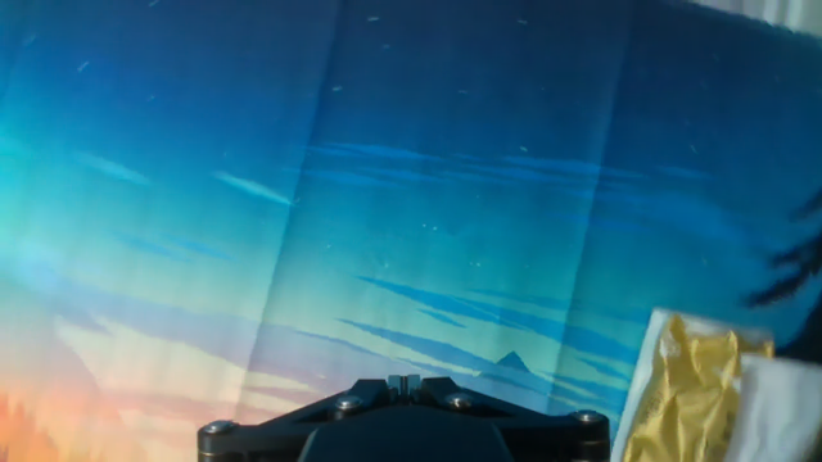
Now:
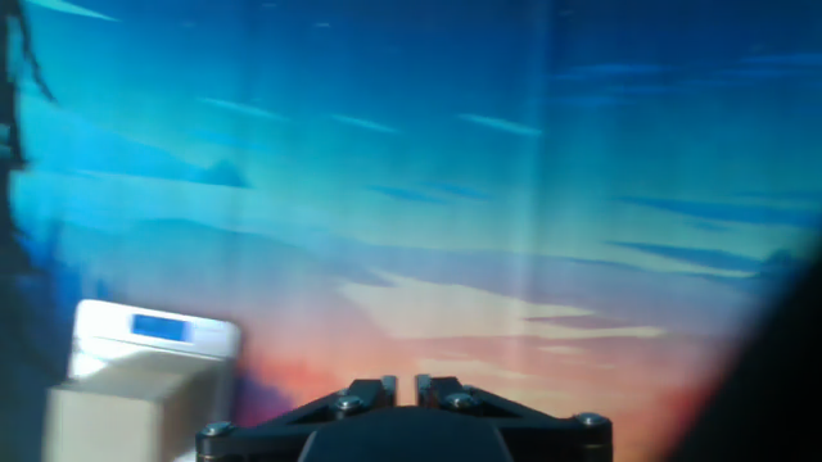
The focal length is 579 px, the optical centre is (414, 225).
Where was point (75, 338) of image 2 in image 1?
out of view
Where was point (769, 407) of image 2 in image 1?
out of view
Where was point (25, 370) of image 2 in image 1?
out of view
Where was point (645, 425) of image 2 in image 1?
out of view
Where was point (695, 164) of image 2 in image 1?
[452, 261]
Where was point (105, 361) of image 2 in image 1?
out of view
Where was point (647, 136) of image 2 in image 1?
[415, 220]
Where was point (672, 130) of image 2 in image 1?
[440, 221]
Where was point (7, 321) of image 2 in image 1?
out of view
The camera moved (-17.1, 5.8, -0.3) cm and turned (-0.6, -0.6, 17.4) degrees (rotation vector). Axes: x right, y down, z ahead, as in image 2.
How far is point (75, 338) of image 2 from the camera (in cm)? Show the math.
In image 1: out of view, so can't triangulate
Estimated depth ≈ 41.9 cm
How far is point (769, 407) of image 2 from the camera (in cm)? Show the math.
In image 1: out of view, so can't triangulate
Estimated depth ≈ 43.6 cm
